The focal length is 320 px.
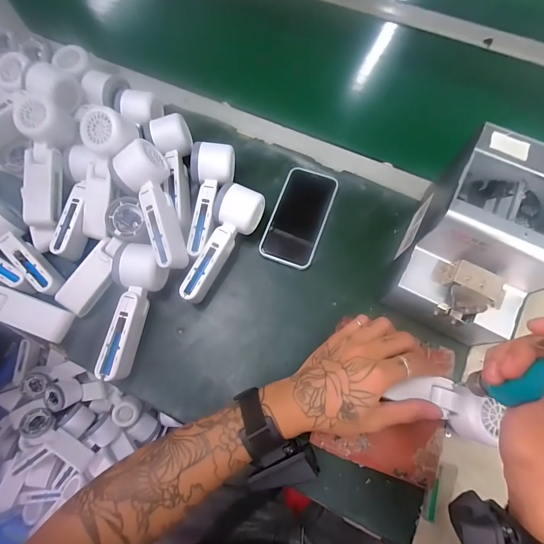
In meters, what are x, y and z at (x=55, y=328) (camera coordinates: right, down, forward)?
(-0.267, 0.070, 0.393)

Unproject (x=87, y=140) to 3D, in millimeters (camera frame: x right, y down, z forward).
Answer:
(-228, -163, 393)

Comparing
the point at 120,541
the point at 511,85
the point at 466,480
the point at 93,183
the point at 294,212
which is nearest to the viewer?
the point at 120,541

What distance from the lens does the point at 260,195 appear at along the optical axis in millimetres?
420

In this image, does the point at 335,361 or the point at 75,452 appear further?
the point at 75,452

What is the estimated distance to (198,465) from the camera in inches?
11.90

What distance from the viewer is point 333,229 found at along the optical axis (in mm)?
445

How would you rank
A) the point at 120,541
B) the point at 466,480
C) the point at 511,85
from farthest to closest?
1. the point at 511,85
2. the point at 466,480
3. the point at 120,541

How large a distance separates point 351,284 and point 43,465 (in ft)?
2.28

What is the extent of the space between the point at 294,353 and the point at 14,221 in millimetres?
395

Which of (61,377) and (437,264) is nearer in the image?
(437,264)

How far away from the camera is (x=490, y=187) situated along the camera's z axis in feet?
1.19

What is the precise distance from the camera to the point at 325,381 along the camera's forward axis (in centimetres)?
31.2

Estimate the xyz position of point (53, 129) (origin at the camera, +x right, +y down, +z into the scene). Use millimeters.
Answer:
(-284, -186, 414)

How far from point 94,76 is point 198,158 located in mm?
222

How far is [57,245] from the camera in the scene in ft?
1.32

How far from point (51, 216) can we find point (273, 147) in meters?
0.32

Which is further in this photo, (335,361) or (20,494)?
(20,494)

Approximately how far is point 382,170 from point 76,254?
44.4 centimetres

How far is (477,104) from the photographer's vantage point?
72.1cm

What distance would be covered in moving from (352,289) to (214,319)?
0.606 feet

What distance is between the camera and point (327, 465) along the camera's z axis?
0.36m

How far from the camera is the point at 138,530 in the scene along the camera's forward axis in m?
0.28
